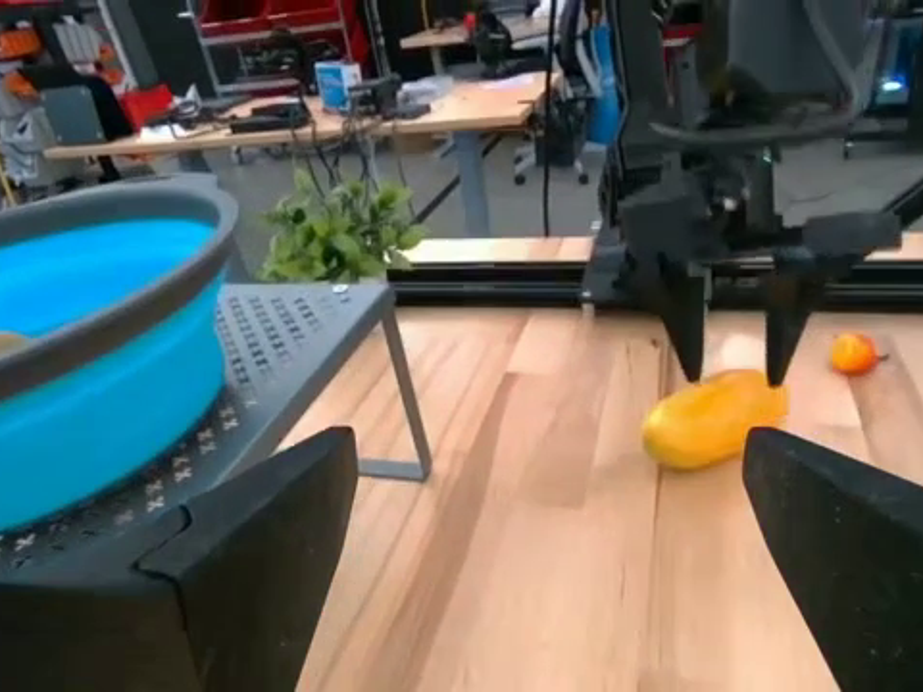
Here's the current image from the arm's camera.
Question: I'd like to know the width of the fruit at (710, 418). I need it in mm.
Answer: 55

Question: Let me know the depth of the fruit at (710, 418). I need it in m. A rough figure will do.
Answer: 0.41

